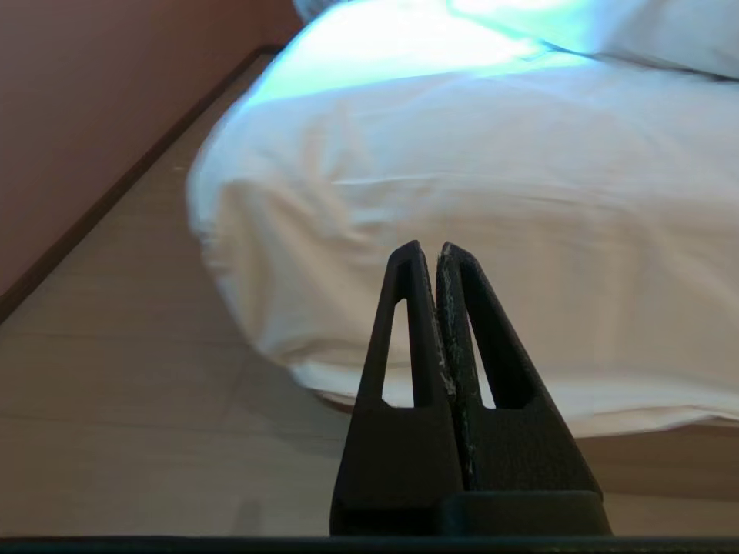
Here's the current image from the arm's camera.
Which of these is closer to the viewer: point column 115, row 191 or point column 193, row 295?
It looks like point column 193, row 295 is nearer.

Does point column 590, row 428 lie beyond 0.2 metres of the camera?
yes

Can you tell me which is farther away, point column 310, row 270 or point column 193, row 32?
Point column 193, row 32 is further.

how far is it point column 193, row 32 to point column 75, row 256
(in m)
They're about 1.0 metres apart.

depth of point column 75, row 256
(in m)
Roughly 1.3 metres.

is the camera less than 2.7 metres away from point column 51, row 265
yes

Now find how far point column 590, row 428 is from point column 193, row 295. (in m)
Roughly 0.9 metres.

